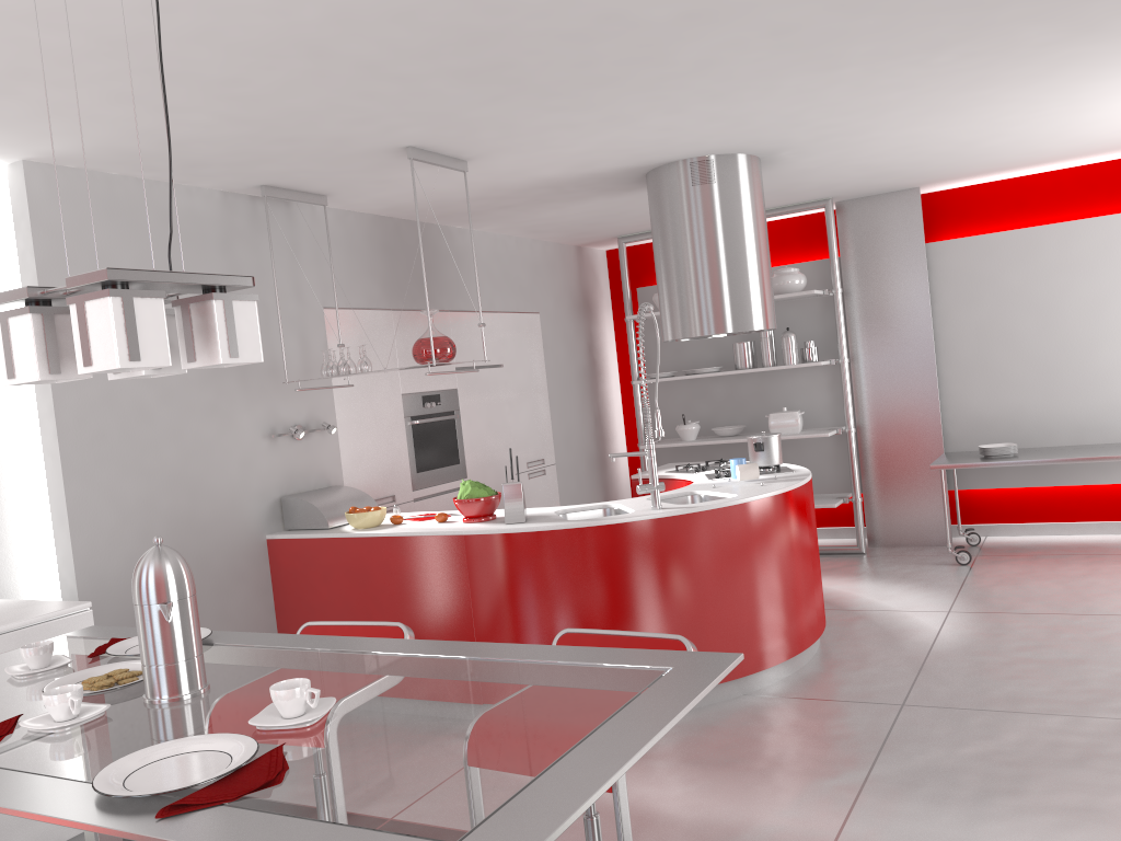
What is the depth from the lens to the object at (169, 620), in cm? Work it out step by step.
Opposite edges: (156, 538), (178, 700)
Actual size across the line of sight ≈ 29.5 cm
Apparent size = √((178 - 156)² + (700 - 538)²) = 163 px
Focal length ≈ 970 px
Distance = focal length · actual size / apparent size = 970 · 29.5 / 163 = 175.6 cm
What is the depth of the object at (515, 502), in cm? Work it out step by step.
Opposite edges: (512, 482), (515, 523)
Actual size across the line of sight ≈ 18.8 cm
Apparent size = √((515 - 512)² + (523 - 482)²) = 41 px
Distance = focal length · actual size / apparent size = 970 · 18.8 / 41 = 444.8 cm
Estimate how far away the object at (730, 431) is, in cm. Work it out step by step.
Opposite edges: (712, 431), (744, 428)
Actual size across the line of sight ≈ 25.2 cm
Apparent size = √((744 - 712)² + (431 - 428)²) = 32 px
Distance = focal length · actual size / apparent size = 970 · 25.2 / 32 = 763.9 cm
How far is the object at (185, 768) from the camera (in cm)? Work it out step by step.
Opposite edges: (92, 785), (258, 744)
Actual size across the line of sight ≈ 23.6 cm
Apparent size = √((258 - 92)² + (785 - 744)²) = 171 px
Distance = focal length · actual size / apparent size = 970 · 23.6 / 171 = 133.9 cm
